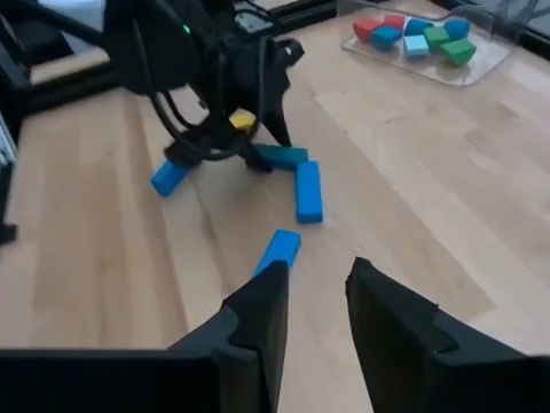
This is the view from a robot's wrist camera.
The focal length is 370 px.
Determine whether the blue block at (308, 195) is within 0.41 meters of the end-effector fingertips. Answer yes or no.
Yes

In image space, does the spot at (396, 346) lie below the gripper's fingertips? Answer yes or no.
Yes

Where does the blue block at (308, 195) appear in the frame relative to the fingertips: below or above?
Above

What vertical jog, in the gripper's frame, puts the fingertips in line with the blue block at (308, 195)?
0.064 meters down

